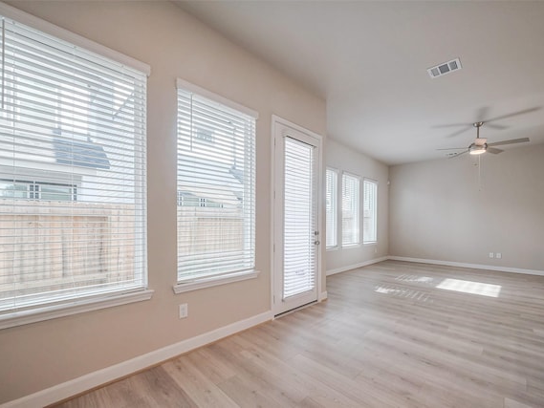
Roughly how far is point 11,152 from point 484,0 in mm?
3656

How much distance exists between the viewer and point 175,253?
89.9 inches

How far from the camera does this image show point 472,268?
664 centimetres

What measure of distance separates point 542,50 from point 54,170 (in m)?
4.59

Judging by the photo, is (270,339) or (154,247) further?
(270,339)

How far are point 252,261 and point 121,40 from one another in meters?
2.33

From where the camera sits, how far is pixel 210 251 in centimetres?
258

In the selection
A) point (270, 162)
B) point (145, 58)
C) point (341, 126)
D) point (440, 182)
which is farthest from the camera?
point (440, 182)

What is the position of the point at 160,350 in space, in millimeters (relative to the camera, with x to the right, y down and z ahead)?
(-940, 1228, 2179)

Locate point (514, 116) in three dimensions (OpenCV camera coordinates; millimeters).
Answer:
(4080, -1478, 4353)

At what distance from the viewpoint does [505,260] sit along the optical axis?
630 centimetres

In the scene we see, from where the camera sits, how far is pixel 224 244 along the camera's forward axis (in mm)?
2698

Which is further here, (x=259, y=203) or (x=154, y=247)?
(x=259, y=203)

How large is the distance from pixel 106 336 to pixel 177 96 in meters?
2.01

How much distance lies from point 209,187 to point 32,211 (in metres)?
1.30

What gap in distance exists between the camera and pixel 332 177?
5.94 m

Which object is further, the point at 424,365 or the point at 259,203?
the point at 259,203

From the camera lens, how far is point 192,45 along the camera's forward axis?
244cm

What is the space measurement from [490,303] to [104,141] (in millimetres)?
5267

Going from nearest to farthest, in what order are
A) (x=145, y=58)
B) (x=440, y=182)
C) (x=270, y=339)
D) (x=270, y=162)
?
1. (x=145, y=58)
2. (x=270, y=339)
3. (x=270, y=162)
4. (x=440, y=182)

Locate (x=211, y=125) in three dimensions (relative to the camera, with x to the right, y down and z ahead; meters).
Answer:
(-0.60, -0.78, 2.58)

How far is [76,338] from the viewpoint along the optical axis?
177 cm

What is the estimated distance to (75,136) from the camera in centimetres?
182
